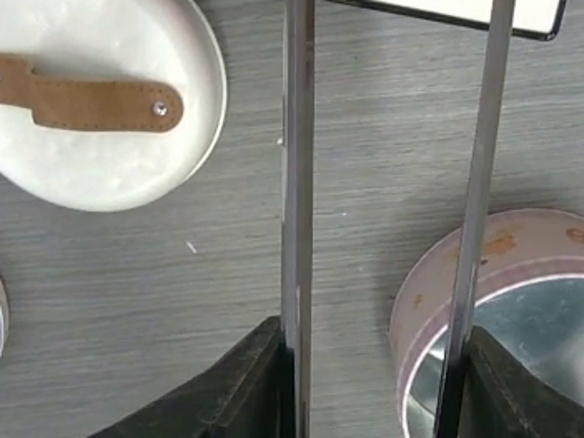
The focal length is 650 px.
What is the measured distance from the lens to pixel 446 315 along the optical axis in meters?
0.260

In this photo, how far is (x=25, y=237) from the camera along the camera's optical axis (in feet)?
1.078

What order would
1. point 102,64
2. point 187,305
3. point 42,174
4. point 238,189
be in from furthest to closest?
point 187,305 → point 238,189 → point 42,174 → point 102,64

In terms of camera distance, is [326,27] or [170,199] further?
[170,199]

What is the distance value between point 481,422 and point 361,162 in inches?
8.18

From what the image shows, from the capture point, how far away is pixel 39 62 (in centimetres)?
26.8

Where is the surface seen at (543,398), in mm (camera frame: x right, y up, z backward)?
(37, -27, -92)

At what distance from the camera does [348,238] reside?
316 mm

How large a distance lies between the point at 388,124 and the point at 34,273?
0.188m

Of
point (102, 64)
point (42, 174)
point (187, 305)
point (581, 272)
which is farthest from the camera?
point (187, 305)

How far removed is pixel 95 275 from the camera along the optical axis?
33.4cm

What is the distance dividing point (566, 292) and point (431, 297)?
8.6 cm

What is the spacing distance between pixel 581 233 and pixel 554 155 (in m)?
0.039

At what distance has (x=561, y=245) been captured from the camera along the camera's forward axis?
26.5 cm

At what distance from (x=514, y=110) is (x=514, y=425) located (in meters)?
0.227

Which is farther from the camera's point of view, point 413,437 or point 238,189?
point 238,189

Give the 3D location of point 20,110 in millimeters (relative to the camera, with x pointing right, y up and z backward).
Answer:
(-106, 42, -277)

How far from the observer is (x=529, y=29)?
247mm

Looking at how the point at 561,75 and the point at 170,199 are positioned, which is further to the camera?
the point at 170,199

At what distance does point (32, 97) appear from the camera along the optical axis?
25.8 cm

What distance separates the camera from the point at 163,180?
0.289 meters

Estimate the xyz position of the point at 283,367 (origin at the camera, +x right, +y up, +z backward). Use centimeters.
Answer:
(-0.2, -2.9, -12.9)

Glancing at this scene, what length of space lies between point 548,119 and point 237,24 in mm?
142
